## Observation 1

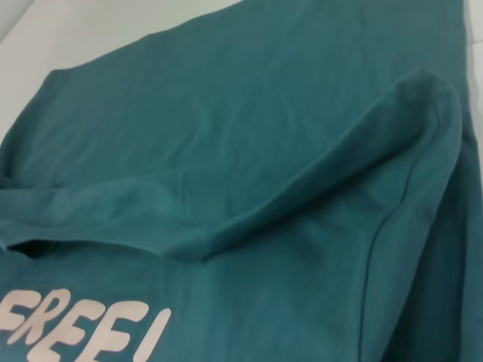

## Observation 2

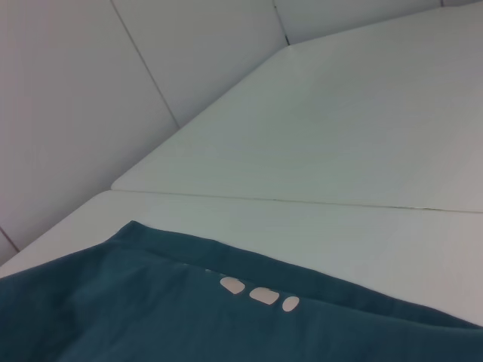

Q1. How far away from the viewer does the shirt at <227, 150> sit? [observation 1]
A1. 37.1 centimetres.

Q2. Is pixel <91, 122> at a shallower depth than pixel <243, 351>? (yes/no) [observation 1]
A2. No.

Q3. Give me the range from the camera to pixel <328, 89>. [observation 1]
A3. 36.2 centimetres.

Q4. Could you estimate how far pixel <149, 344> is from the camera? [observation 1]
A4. 28.2 centimetres.

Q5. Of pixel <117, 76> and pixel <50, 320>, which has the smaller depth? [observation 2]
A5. Pixel <50, 320>.

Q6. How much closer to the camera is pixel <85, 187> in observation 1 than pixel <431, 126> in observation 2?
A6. 7.7 centimetres.

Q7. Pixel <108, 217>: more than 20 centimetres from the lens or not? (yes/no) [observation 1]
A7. Yes.

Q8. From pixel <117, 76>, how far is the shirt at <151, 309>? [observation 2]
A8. 58.5 centimetres.

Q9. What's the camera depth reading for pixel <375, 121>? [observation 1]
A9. 28.5 centimetres.

